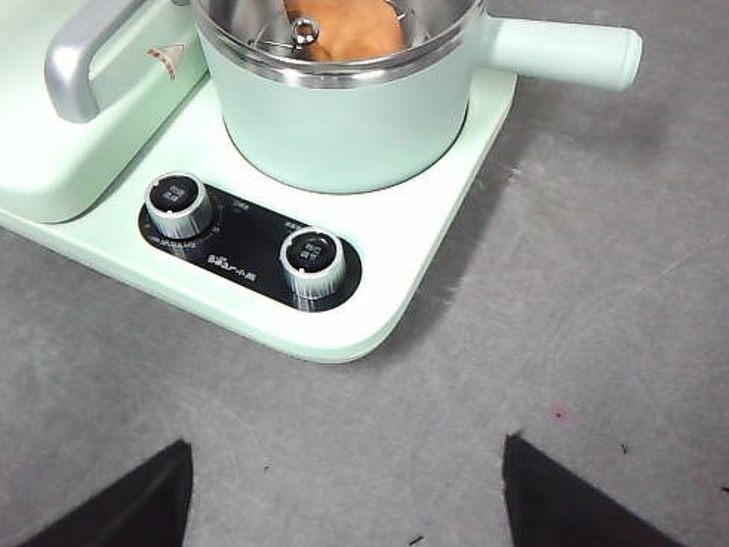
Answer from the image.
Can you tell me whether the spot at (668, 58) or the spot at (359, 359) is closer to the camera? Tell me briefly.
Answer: The spot at (359, 359), it seems.
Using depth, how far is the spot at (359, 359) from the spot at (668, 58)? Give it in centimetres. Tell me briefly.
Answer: About 34.2 cm, straight-line.
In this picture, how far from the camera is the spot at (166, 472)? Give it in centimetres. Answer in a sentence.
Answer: The spot at (166, 472) sits about 10.3 cm away.
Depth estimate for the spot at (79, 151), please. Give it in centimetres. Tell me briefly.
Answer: 36.5 cm.
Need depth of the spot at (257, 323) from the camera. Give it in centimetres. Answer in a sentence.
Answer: The spot at (257, 323) sits about 34.6 cm away.
